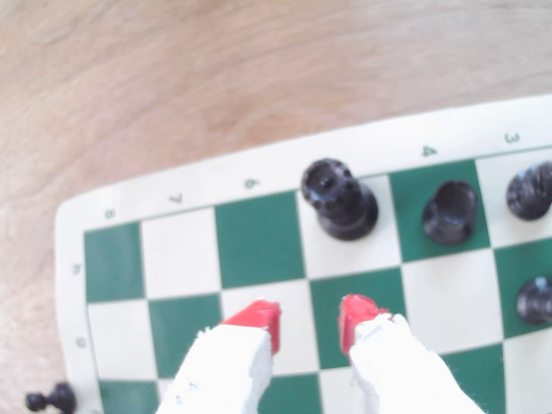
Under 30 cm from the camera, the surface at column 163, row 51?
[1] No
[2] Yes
2
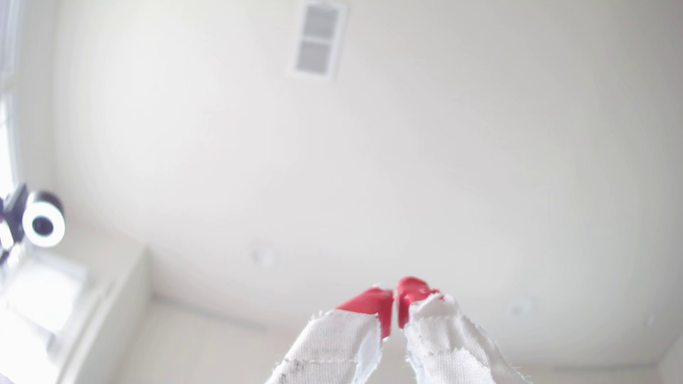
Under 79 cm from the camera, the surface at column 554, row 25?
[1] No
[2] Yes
1
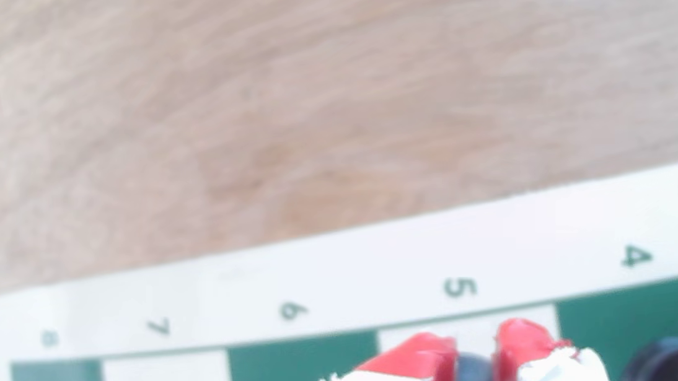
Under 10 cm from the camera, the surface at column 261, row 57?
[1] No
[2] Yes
1
